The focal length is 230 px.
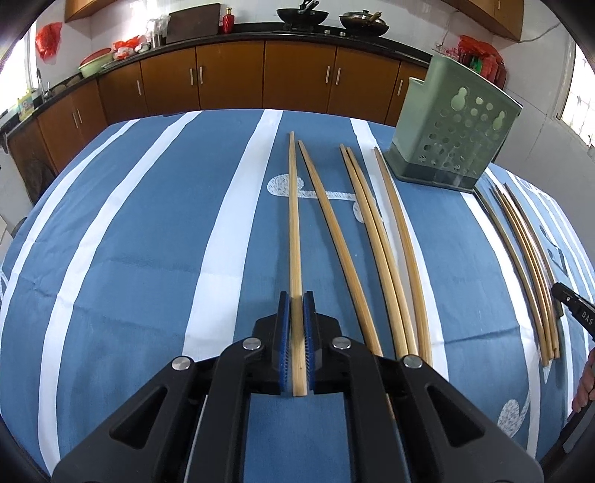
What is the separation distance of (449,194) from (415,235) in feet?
0.347

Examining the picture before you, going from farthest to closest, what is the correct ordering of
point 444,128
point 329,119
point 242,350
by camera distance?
point 329,119, point 444,128, point 242,350

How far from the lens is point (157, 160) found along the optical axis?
21.3cm

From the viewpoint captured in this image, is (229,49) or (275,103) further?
(275,103)

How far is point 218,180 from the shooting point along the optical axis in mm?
194

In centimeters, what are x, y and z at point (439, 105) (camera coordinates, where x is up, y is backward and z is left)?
(12.2, -14.9, -12.8)

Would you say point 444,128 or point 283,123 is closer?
point 444,128

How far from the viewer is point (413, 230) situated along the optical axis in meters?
0.178

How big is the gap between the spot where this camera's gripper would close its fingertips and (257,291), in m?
0.024

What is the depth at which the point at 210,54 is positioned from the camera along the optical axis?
2.801ft

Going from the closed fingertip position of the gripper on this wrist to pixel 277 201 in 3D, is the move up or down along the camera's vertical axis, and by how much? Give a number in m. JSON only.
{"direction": "up", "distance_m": 0.067}

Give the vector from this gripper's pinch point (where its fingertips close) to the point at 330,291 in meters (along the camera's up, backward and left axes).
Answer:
(0.004, -0.007, -0.021)

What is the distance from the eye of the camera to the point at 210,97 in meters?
1.067

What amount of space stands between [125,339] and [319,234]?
15.0cm

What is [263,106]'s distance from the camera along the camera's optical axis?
1.155 meters

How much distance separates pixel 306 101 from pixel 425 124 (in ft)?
3.922

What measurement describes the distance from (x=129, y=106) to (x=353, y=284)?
5.463 ft

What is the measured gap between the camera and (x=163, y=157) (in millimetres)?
216

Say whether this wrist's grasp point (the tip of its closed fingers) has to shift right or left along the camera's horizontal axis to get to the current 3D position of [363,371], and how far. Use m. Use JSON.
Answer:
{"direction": "right", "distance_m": 0.020}

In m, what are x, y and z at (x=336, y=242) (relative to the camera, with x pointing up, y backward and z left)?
(-0.001, -0.157, -0.027)

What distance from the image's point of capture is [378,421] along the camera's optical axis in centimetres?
4.0

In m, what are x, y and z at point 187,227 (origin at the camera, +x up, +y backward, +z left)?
(0.010, -0.157, 0.081)

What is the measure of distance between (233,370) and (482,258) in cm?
22.3

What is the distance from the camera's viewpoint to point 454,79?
12.3 centimetres

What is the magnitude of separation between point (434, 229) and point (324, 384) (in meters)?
0.176

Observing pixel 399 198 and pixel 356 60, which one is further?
pixel 356 60

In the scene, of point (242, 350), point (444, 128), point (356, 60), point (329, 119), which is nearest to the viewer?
point (242, 350)
